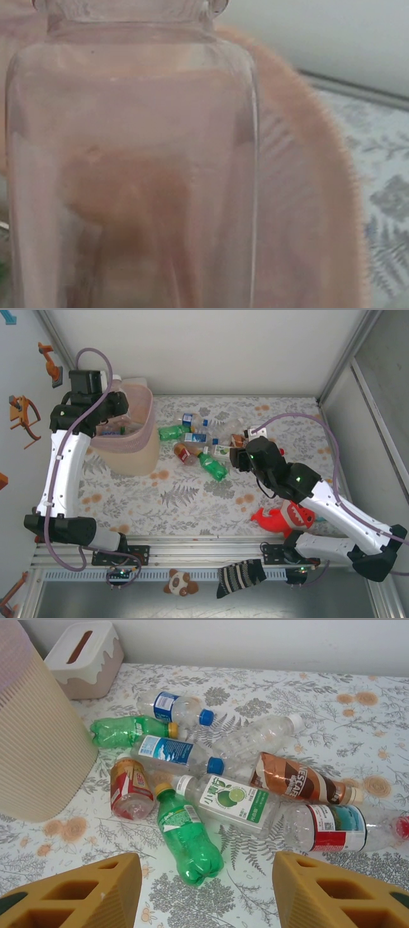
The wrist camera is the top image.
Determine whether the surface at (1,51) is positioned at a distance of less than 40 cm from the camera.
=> yes
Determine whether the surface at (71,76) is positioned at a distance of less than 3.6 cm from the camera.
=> no
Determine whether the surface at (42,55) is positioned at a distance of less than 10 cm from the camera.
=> yes
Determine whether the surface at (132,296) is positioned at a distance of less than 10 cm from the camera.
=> yes
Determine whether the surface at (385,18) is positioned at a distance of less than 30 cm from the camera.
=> no
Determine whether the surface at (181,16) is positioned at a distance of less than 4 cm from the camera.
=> no
